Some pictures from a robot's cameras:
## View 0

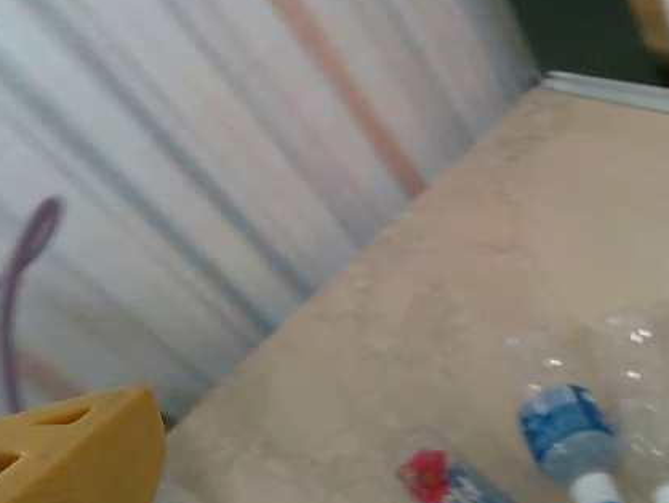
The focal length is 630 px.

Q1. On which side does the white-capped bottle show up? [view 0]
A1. right

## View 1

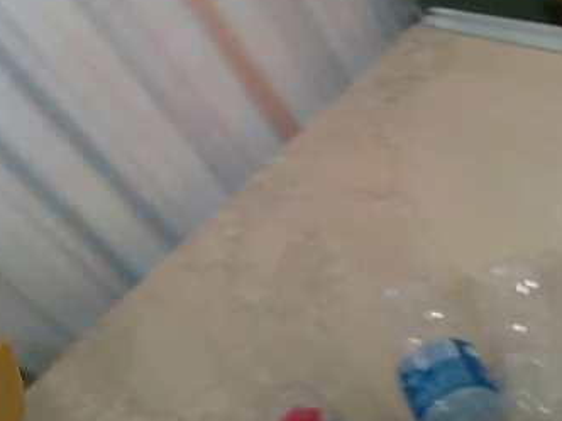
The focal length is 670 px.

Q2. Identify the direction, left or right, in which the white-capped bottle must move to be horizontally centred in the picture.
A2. left

